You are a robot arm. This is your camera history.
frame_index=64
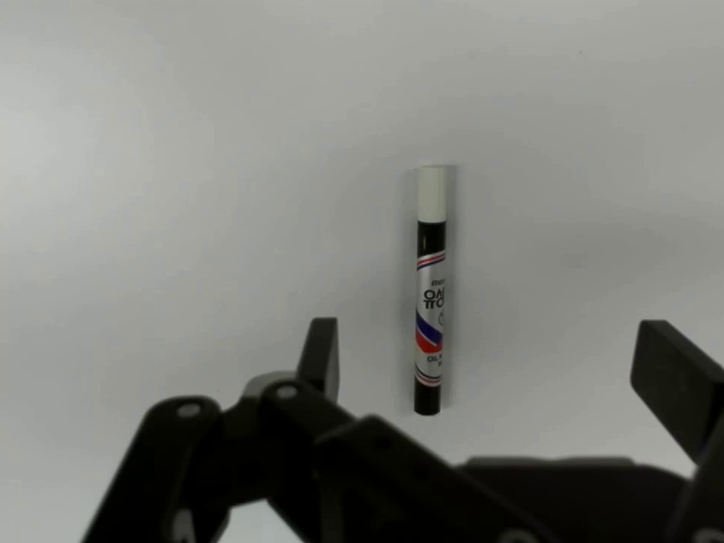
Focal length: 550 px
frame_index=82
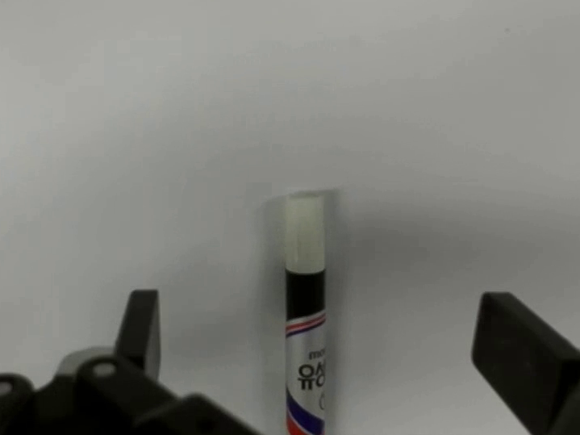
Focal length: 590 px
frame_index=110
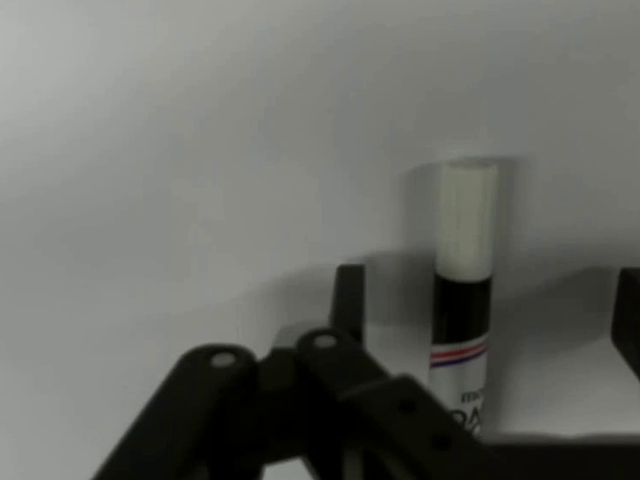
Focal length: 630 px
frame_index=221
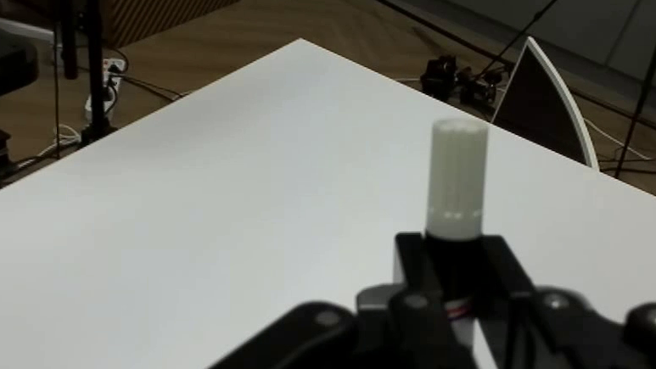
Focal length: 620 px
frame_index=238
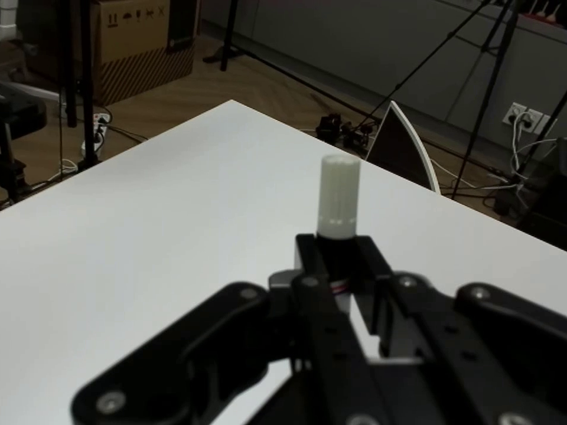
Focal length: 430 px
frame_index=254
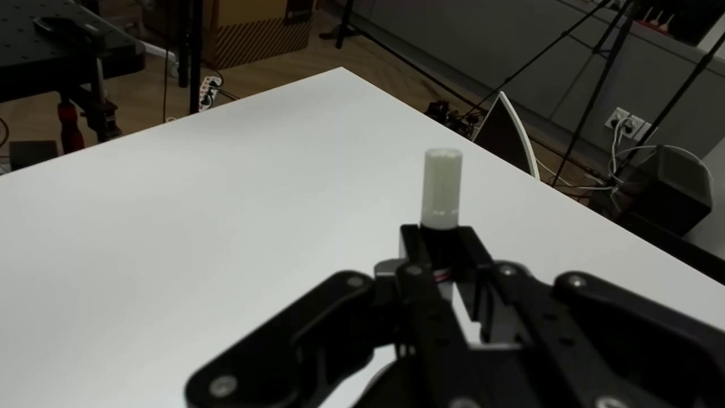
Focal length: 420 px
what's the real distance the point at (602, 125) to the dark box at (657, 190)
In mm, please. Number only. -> 1055
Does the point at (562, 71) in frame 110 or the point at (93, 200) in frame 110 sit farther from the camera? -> point at (93, 200) in frame 110
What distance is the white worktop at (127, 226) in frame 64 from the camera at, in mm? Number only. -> 315
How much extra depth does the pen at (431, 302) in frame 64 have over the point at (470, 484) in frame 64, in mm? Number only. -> 222
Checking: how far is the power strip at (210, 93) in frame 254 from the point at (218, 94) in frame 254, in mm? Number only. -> 126
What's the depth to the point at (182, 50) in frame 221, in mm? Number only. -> 2278
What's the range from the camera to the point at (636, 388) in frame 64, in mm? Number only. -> 156
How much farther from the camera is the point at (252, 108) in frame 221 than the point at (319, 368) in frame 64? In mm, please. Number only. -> 565
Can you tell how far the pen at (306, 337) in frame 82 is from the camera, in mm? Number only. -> 229
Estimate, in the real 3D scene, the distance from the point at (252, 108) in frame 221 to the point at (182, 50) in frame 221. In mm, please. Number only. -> 1692
